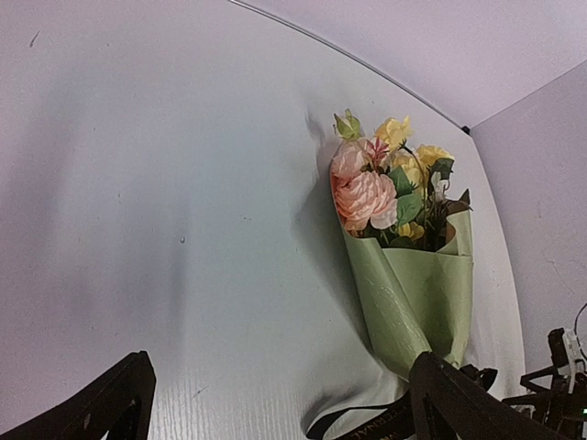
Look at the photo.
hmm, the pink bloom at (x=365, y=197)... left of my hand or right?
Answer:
right
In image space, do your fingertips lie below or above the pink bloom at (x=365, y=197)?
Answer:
below
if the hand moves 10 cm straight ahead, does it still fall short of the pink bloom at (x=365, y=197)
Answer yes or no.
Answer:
yes
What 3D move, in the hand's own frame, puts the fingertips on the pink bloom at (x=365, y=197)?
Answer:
right by 7.6 cm, then down by 2.5 cm, then forward by 21.1 cm
